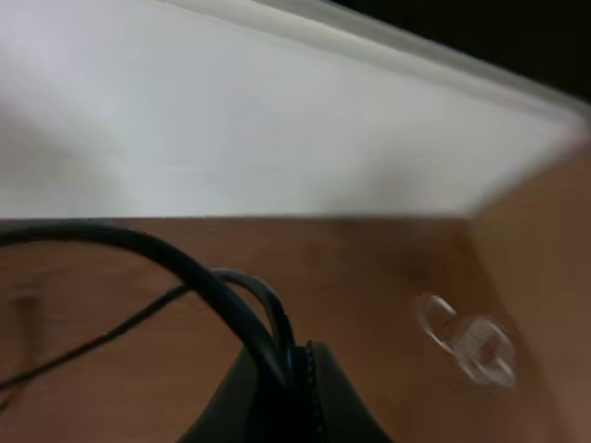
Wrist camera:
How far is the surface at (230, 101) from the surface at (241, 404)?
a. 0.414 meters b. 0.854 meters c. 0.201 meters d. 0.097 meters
a. 0.414 meters
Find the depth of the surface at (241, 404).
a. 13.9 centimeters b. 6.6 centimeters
b. 6.6 centimeters
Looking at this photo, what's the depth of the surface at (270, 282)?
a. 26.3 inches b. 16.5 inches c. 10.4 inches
a. 26.3 inches
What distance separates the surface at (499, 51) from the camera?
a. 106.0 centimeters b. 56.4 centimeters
b. 56.4 centimeters
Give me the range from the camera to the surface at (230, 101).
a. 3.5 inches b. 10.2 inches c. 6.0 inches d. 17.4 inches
d. 17.4 inches
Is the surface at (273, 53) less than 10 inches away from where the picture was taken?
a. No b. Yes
a. No
